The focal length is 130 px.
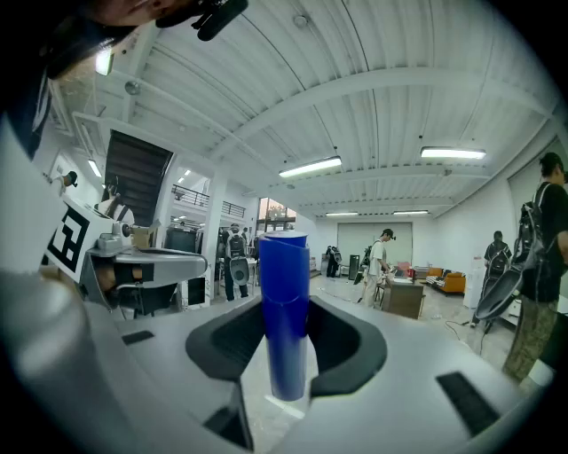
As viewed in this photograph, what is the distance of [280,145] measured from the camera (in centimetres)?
224.0

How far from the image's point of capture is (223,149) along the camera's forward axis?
2076 mm

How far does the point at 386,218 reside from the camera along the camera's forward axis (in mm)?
4920

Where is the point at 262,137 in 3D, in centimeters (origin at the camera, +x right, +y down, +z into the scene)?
(-42.3, -163.3, 205.7)

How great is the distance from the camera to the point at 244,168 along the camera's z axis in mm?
3040

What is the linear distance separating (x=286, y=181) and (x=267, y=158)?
1055 mm

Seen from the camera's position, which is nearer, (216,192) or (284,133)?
(284,133)

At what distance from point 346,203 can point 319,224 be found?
1.502 metres

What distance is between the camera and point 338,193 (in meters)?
4.035

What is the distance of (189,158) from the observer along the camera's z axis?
220.8 cm

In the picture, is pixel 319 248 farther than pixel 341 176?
Yes

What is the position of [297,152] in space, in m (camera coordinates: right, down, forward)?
(0.218, -1.528, 2.370)

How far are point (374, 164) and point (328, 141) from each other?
1.166 metres

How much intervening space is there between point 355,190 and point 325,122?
2534 millimetres

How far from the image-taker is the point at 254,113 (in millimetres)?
1568

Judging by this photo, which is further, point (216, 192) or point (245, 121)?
point (216, 192)

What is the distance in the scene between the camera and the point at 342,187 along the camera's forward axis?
3615 mm

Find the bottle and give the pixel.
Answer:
(285,310)
